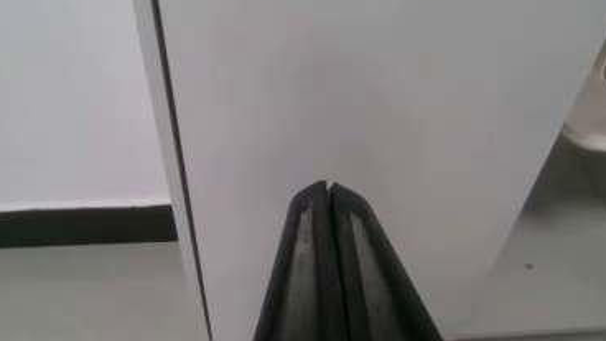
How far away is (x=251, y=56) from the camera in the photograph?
0.295 meters

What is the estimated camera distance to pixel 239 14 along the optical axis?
0.279 meters

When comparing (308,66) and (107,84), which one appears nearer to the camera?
(308,66)

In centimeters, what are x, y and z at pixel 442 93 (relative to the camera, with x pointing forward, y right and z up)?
(32.6, 8.1, 4.5)

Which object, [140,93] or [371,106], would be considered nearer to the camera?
[371,106]

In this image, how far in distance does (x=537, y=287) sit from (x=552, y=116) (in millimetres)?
324

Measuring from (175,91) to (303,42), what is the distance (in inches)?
2.97

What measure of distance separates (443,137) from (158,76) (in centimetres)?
17.7

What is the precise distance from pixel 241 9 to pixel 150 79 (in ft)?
0.207

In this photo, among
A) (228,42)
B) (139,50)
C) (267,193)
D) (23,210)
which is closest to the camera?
(228,42)

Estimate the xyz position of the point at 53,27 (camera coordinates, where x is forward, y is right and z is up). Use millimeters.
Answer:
(572, -260, 149)

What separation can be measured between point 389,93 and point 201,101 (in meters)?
0.108

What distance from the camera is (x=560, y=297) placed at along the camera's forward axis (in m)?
0.598

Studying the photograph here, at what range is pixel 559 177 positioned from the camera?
729 mm

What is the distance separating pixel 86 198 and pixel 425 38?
1.878ft

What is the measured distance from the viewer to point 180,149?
333 millimetres

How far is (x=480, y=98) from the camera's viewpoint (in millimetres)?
332

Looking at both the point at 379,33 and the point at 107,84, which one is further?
the point at 107,84

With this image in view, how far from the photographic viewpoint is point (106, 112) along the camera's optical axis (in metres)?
0.646

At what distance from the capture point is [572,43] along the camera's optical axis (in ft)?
1.027

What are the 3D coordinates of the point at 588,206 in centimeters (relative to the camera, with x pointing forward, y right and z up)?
(69.5, 36.0, -4.7)

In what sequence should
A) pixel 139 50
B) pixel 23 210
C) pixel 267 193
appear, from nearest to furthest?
pixel 267 193, pixel 139 50, pixel 23 210

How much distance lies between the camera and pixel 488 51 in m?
0.311
